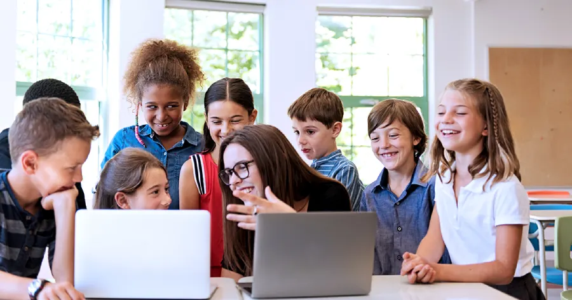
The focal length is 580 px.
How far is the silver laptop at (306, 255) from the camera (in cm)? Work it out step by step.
Edge pixels: (253, 256), (373, 253)
Actual span ≈ 29.5 cm
Span in pixels = √((373 - 253)² + (256 - 253)²) = 120 px
Distance from the camera = focal length · actual span / span in pixels = 580 · 29.5 / 120 = 142.6 cm
